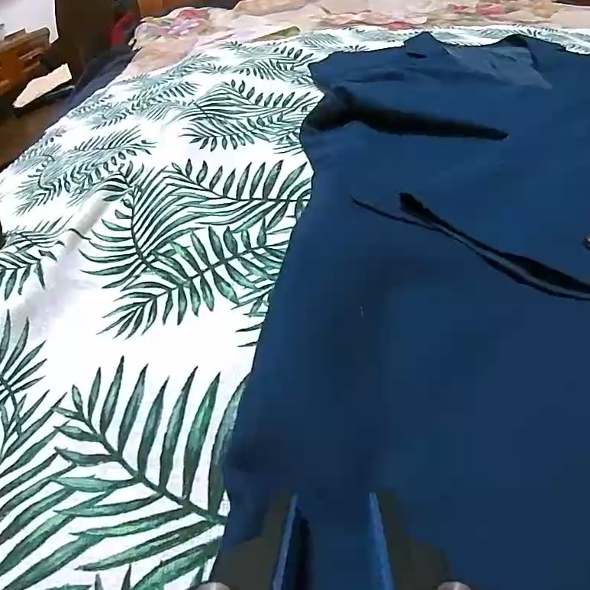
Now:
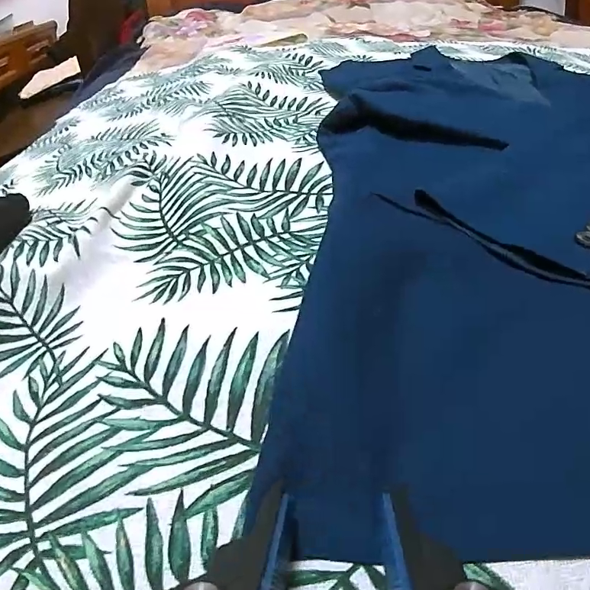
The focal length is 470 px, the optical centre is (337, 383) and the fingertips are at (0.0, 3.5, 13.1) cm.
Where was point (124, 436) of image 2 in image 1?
[78, 499]
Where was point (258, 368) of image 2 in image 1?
[217, 419]
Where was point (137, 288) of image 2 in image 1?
[103, 318]
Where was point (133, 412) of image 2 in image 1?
[88, 470]
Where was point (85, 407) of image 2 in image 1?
[41, 462]
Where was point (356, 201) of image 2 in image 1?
[335, 206]
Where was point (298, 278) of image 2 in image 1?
[269, 302]
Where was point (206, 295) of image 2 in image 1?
[171, 326]
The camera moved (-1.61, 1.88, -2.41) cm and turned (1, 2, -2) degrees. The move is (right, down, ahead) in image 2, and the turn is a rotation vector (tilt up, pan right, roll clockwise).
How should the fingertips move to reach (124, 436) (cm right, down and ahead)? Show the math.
Same point in image 1: (78, 499)
Lens distortion: too large to triangulate
Depth ≈ 15.8 cm
Right of the camera ≈ -7.7 cm
Down from the camera ≈ 1.9 cm
Offset = (right, down, depth) - fingertips = (-7.7, 1.9, 15.8) - (0.0, 3.5, 13.1) = (-7.7, -1.6, 2.7) cm
Between the fingers? no
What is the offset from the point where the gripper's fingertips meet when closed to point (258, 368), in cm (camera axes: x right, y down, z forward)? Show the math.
Same point in image 1: (217, 419)
Lens distortion: small
Corrected for the turn = (217, 419) rotated by (-1, -2, 2) degrees = (198, 423)
Shift in x = 198 - 258 = -60 px
Pixels from centre = 198 - 337 = -139 px
Depth = (focal length * move right - pixels from centre * move ahead) / shift = (470 * (-1.61) - (-139) * (-2.41)) / (-60) = (-756.7 - 334.99) / (-60) = -1091.69 / (-60) = 18.2 cm
Right of the camera = (x - centre x) * depth / focal length = (258 - 337) * 18.2 / 470 = -3.1 cm
Down from the camera = (y - centre y) * depth / focal length = (368 - 383) * 18.2 / 470 = -0.6 cm
Offset = (right, down, depth) - fingertips = (-3.1, -0.6, 18.2) - (0.0, 3.5, 13.1) = (-3.1, -4.1, 5.1) cm
Between the fingers? no
